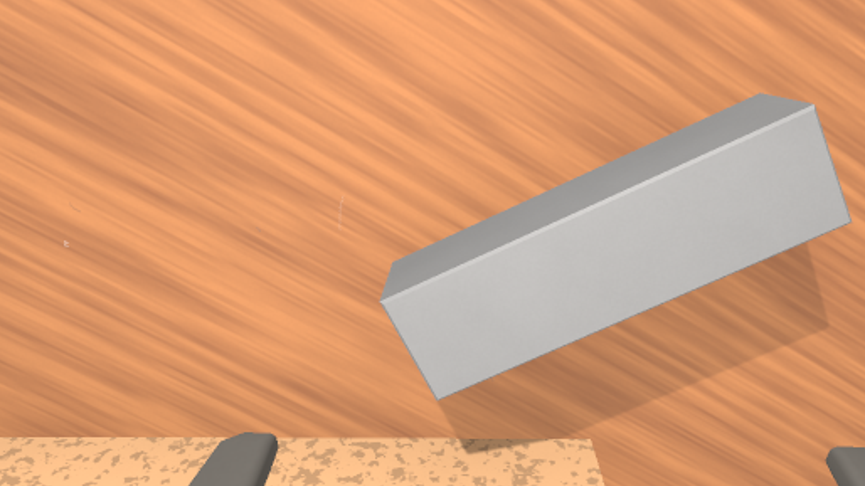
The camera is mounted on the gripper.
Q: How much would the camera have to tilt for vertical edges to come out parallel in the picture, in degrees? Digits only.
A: 70
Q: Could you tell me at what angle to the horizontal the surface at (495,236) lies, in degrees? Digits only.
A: 90
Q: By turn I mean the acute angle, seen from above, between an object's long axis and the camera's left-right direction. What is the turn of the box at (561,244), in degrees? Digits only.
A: 27
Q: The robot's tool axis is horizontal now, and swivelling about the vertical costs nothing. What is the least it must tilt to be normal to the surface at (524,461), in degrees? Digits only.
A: 0
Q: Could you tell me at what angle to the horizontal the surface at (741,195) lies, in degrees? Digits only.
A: 0
